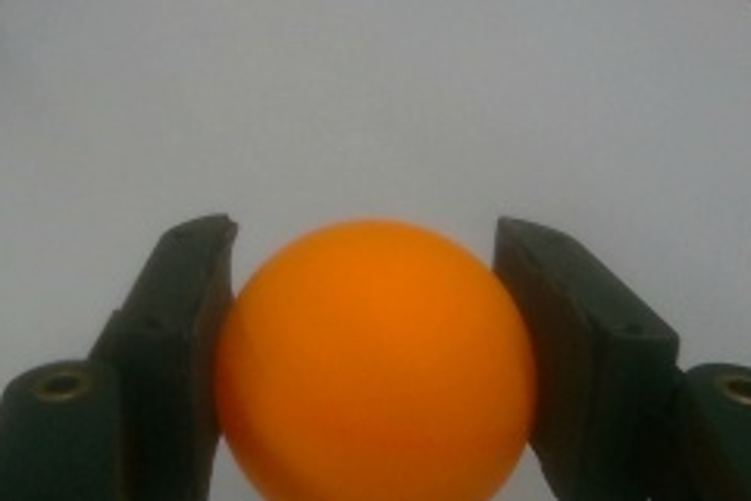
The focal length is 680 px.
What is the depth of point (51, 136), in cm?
22.8
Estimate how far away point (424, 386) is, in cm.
7.3
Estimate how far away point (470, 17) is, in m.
0.27
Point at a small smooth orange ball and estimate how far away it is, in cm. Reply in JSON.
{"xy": [377, 367], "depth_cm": 7.3}
